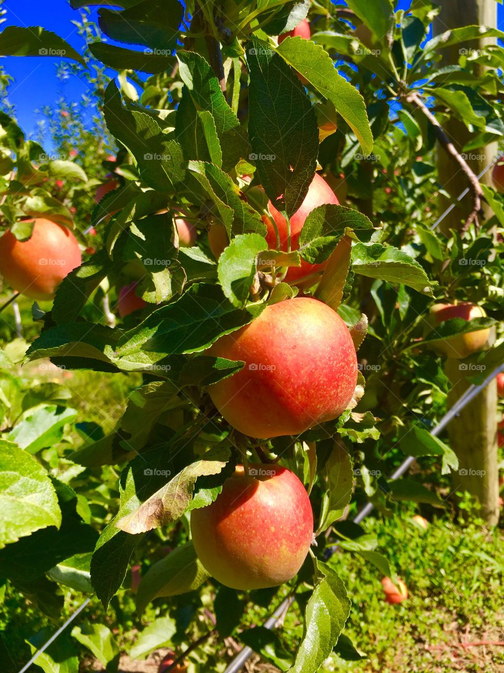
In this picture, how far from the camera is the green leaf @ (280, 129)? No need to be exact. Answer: 42 centimetres
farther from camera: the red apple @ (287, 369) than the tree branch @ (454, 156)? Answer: No
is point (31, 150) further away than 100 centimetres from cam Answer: No
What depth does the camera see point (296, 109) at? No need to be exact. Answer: 42 centimetres
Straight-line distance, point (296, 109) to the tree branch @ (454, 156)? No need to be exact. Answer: 48 centimetres
